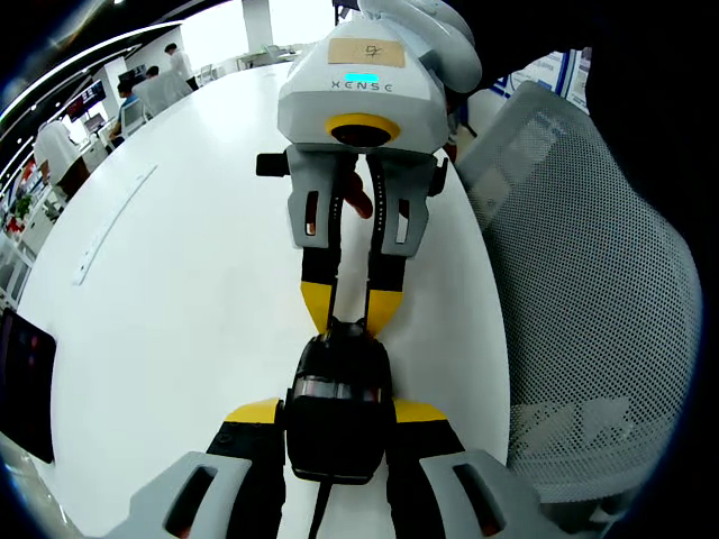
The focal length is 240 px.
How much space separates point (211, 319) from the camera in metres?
0.193

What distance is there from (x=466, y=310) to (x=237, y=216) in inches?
10.51

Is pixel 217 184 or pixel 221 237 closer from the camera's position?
pixel 221 237

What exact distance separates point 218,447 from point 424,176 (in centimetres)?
15.3

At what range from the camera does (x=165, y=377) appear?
16.4 centimetres

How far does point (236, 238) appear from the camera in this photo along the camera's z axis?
9.40 inches

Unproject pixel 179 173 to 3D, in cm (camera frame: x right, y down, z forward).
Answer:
(-31.9, -21.1, 33.2)

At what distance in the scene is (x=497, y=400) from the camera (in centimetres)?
15.3

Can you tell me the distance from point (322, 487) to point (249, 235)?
23.7cm

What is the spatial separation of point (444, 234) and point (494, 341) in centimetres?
12.2

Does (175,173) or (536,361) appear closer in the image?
(536,361)

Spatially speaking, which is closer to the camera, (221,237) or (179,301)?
(179,301)

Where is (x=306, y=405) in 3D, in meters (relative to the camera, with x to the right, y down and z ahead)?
(-0.017, 0.048, 0.086)

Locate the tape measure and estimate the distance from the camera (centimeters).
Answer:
(338, 387), 9.0 centimeters

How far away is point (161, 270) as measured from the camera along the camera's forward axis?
22.3 centimetres

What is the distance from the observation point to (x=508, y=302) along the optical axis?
210 millimetres

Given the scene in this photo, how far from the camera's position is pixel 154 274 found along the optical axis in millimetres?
220

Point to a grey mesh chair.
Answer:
(584,282)

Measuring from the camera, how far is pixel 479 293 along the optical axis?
20.1cm
